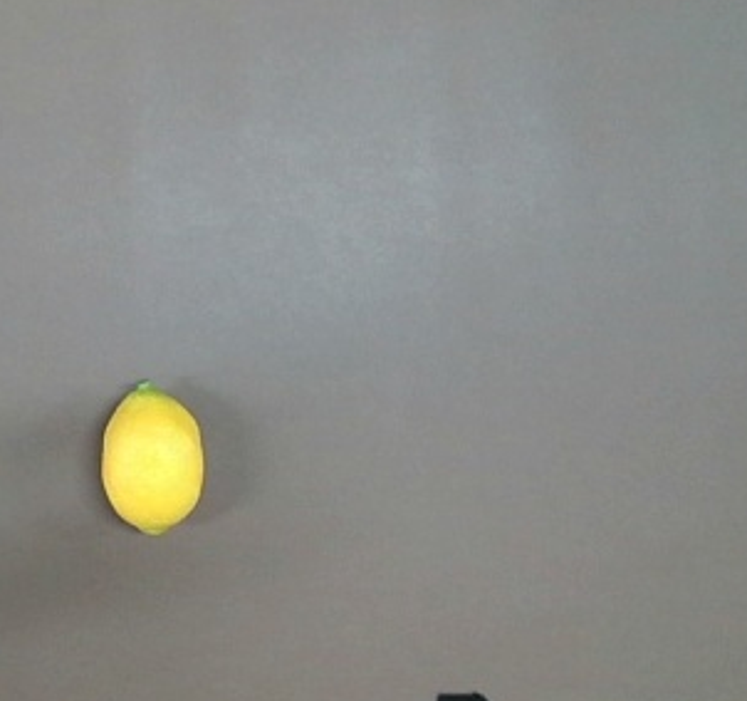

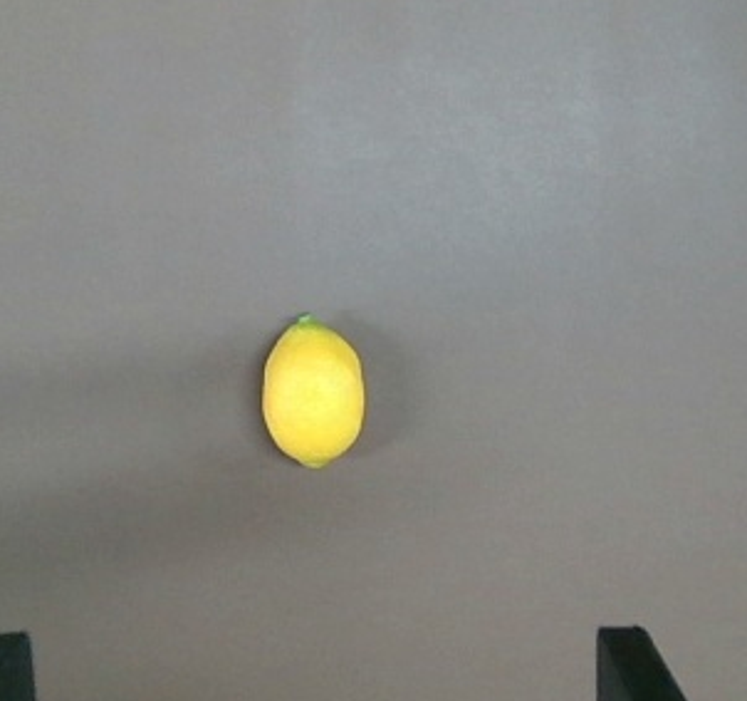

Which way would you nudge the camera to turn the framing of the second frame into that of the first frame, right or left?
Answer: right
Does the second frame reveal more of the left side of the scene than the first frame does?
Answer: yes
